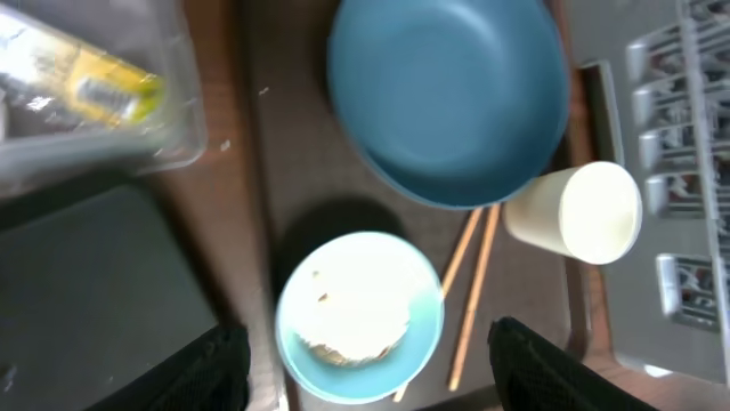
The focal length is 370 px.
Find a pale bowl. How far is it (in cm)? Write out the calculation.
Position in the image: (388, 257)
Endpoints: (279, 352), (440, 284)
Size in the image = √((440 − 279)² + (352 − 284)²) = 175 px
Actual size ≈ 12.2 cm
Depth = focal length × actual size / size in the image = 370 × 12.2 / 175 = 25.8 cm
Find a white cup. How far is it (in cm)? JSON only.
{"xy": [576, 211], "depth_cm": 26.7}
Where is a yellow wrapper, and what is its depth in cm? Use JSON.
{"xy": [104, 91], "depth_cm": 22.7}
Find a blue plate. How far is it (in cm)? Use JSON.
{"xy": [451, 91], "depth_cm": 33.0}
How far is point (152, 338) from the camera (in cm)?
26.2
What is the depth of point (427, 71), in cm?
32.4
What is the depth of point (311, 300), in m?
0.28
